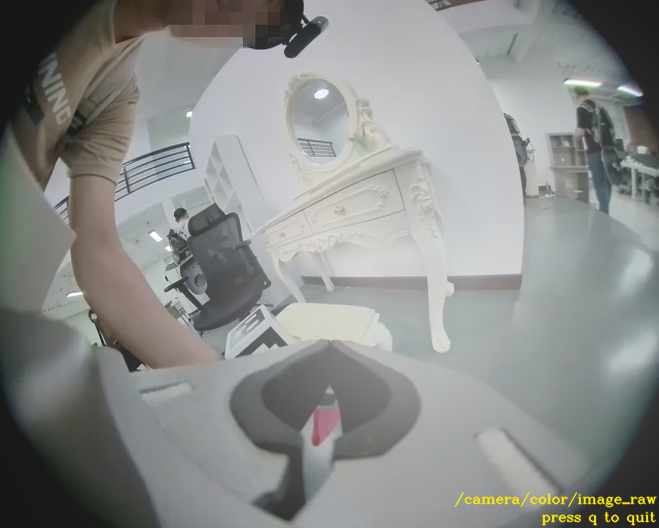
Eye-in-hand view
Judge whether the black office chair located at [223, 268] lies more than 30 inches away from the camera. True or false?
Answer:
true
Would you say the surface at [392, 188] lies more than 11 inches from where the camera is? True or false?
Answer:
true
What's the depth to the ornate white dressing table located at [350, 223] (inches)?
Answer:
21.4 inches
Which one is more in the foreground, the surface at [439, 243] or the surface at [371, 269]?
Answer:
the surface at [439, 243]
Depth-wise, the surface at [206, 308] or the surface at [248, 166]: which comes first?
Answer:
the surface at [206, 308]
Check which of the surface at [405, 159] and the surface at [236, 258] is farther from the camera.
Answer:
the surface at [236, 258]
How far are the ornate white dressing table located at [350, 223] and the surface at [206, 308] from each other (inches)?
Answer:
49.6 inches
